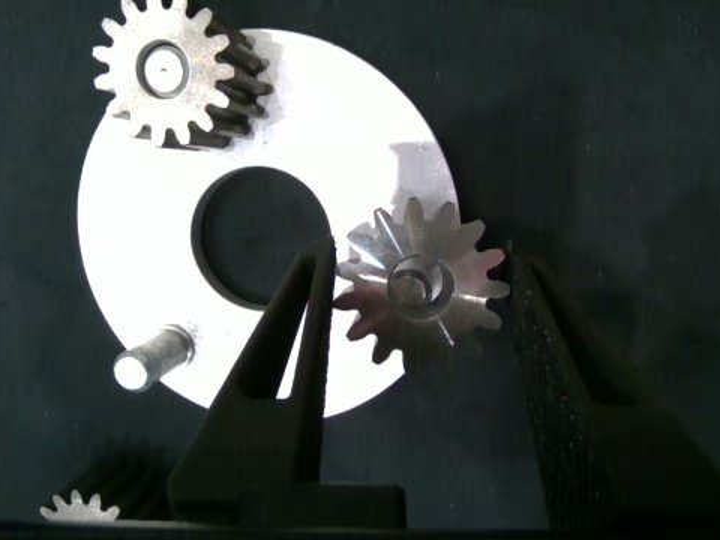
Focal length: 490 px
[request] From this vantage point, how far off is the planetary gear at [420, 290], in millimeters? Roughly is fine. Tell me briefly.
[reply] Roughly 118 mm.
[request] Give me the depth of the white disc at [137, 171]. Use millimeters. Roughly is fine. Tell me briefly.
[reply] Close to 163 mm.
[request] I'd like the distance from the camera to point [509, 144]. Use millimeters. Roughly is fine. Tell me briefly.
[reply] Looks like 155 mm.
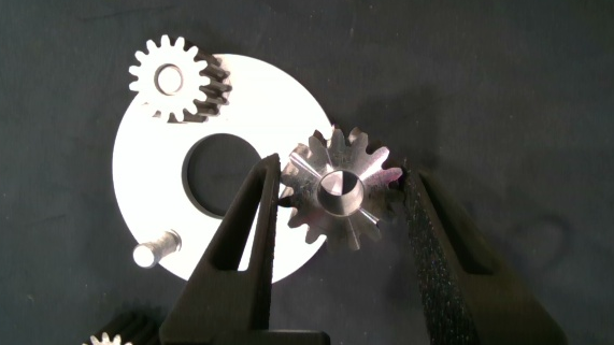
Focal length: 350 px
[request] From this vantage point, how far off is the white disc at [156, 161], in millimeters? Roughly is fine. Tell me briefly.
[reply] Roughly 197 mm.
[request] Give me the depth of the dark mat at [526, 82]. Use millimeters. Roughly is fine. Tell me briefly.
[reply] Close to 182 mm.
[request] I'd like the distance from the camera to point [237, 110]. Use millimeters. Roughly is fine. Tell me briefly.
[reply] Looks like 189 mm.
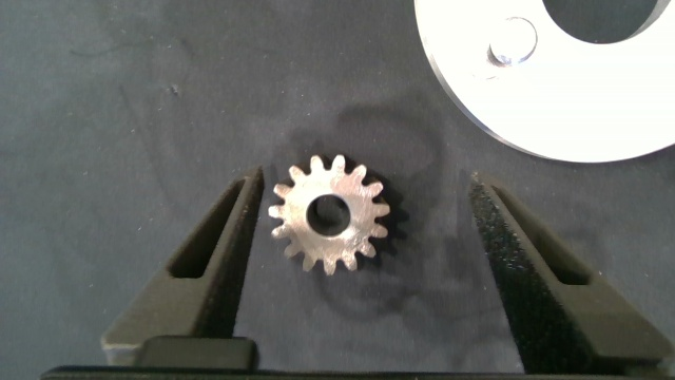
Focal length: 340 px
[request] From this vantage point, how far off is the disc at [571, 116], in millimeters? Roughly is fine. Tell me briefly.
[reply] Roughly 129 mm.
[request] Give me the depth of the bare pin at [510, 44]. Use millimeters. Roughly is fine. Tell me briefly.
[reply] Close to 110 mm.
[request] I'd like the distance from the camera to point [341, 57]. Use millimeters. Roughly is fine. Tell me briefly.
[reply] Looks like 133 mm.
